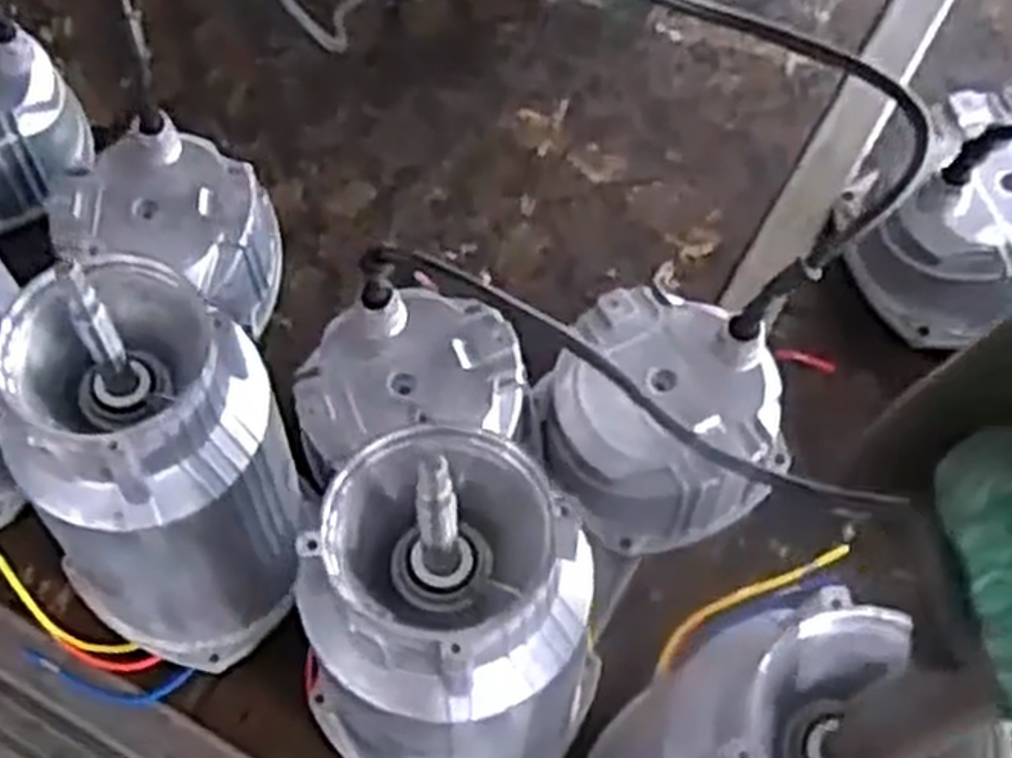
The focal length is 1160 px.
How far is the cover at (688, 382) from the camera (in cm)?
63.5
